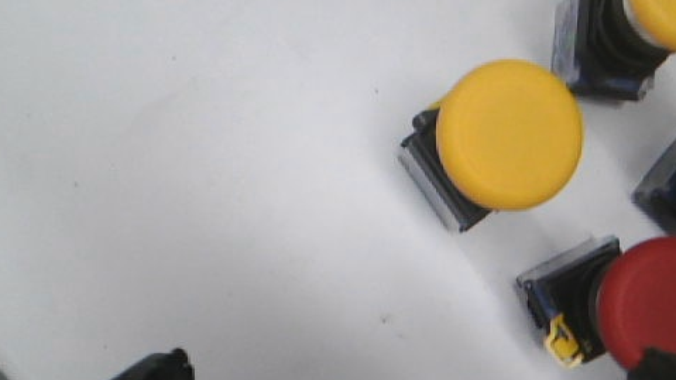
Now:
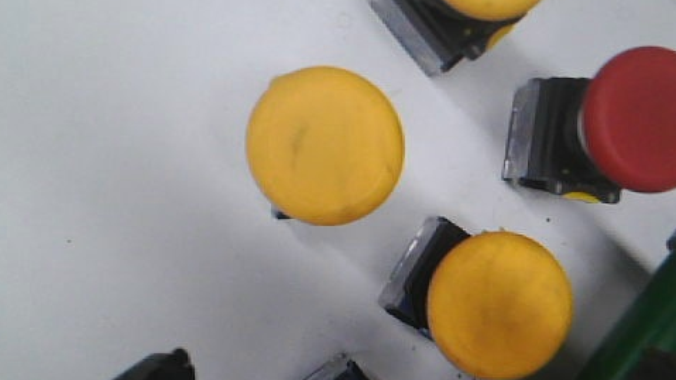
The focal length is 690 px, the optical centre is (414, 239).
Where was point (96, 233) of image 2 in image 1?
[398, 83]
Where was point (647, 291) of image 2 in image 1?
out of view
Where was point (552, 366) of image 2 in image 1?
out of view
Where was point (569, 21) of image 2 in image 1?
out of view
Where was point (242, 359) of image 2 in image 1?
[502, 222]
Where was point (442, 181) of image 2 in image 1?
out of view
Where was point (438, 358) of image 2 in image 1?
out of view
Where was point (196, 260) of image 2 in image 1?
hidden
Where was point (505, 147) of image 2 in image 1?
out of view
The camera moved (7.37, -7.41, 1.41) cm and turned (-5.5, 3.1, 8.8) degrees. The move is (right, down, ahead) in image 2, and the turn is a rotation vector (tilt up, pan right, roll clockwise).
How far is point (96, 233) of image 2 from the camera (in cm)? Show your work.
Match in image 1: (398, 83)
Lens distortion: small
With the camera's turn undone = (398, 83) rotated by (5.5, -3.1, -8.8) degrees = (330, 19)
Parallax in x = 330 - 96 = 234 px
Pixels from centre = 330 - 414 = -84 px
Depth = (focal length × move right - pixels from centre × move ahead) / parallax = (690 × 7.37 - (-84) × 1.41) / 234 = (5085.3 - (-118.44)) / 234 = 5203.74 / 234 = 22.2 cm
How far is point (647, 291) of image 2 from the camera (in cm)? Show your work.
Match in image 1: out of view, so can't triangulate
Depth ≈ 20.0 cm
